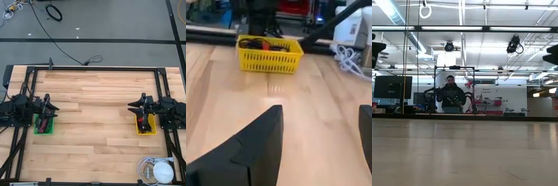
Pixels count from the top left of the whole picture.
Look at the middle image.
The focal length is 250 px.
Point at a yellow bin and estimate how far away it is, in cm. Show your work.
Position in the image: (270, 60)
Edges: (237, 52), (302, 57)
Size in the image = √((302 − 237)² + (57 − 52)²) = 65 px
Physical size ≈ 14.6 cm
Depth = focal length × physical size ÷ size in the image = 250 × 14.6 ÷ 65 = 56.2 cm
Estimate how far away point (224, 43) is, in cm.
72.6
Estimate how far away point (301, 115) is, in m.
0.440
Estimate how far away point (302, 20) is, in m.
4.271
